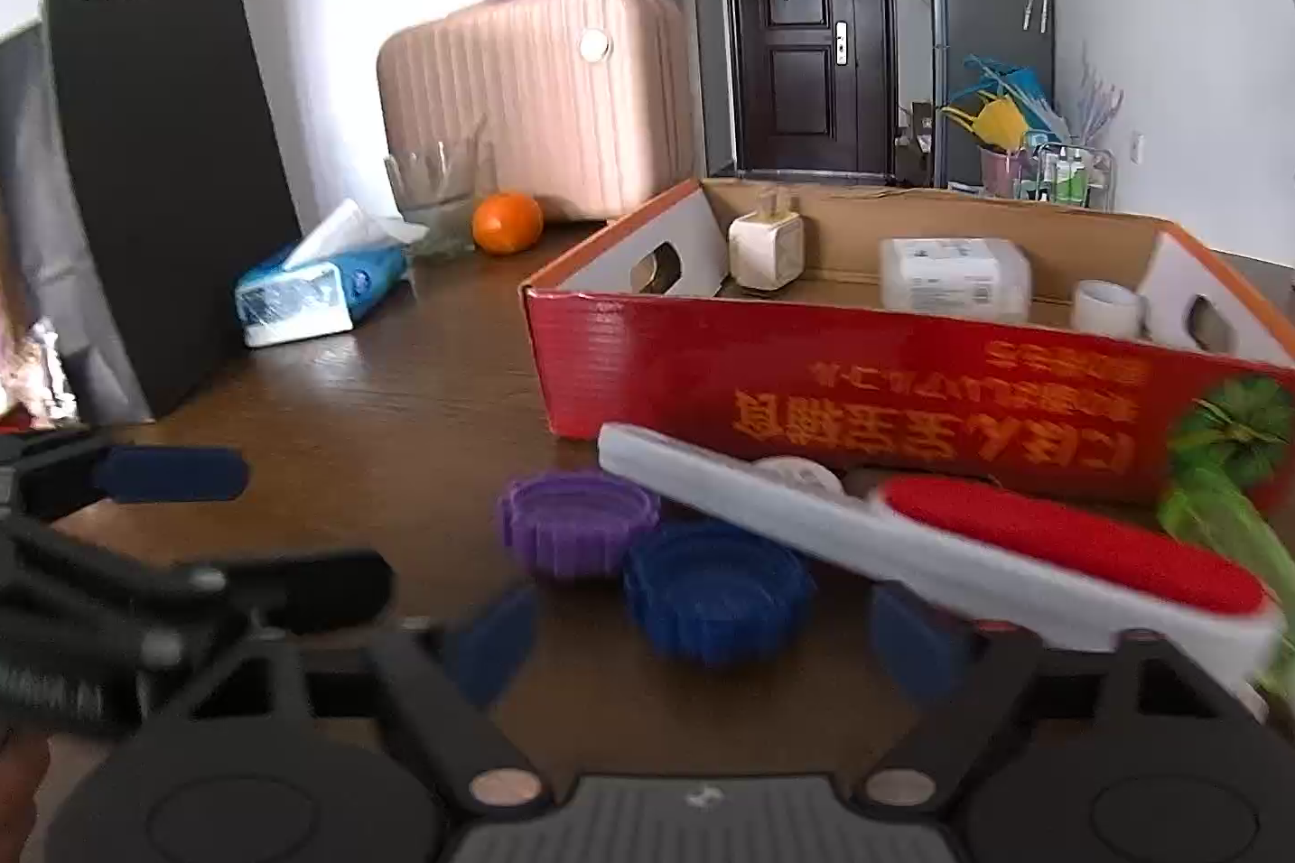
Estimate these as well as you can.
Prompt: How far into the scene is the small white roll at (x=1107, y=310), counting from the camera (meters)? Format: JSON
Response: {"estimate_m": 0.336}

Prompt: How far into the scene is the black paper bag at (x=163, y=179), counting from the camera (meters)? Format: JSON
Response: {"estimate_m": 0.341}

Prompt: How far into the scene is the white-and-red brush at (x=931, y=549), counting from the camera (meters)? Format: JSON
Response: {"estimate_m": 0.171}

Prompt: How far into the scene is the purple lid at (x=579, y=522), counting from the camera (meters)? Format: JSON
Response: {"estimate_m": 0.209}

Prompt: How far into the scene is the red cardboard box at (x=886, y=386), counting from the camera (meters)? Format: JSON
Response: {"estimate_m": 0.231}

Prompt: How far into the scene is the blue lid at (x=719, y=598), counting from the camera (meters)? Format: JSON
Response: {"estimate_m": 0.179}

